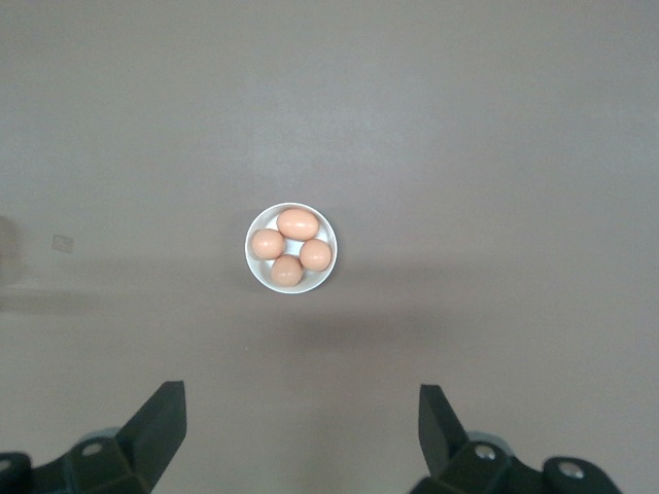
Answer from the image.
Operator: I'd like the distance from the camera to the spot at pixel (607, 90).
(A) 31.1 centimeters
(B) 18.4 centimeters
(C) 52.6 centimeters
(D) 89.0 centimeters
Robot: (C) 52.6 centimeters
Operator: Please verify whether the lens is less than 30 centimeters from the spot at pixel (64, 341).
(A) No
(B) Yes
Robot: (A) No
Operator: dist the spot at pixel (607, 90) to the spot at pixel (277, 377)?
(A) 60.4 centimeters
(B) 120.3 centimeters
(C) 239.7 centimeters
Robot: (A) 60.4 centimeters
